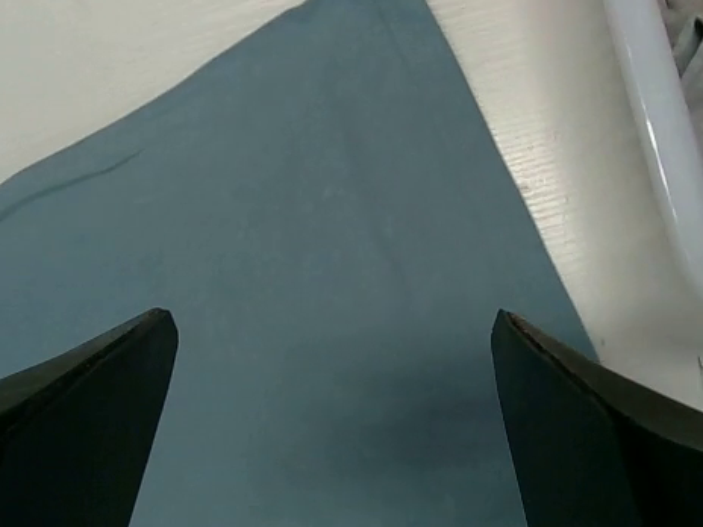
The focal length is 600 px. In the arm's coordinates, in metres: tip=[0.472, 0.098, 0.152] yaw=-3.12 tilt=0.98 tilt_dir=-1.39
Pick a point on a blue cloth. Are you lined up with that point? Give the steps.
Blue cloth: pixel (312, 199)
Going straight down, the gripper lands at: (412, 317)
Gap right in the image ≈ -0.049 m
Gap up in the image ≈ 0.057 m
Image right, in the arm's axes = (cos(yaw), sin(yaw)) = (cos(-3.12), sin(-3.12)) = (-1.000, -0.022)
Image up, in the arm's axes = (-sin(yaw), cos(yaw)) = (0.022, -1.000)
Move = gap right · image right + gap up · image up = -0.049 · (-1.000, -0.022) + 0.057 · (0.022, -1.000) = (0.050, -0.056) m
Goal = tip + move = (0.472, 0.098) + (0.050, -0.056) = (0.522, 0.042) m
Distance to move = √(0.050² + (-0.056)²) = 0.075 m
Lined up (within 0.02 m)? 0.075 ≥ 0.02, so no
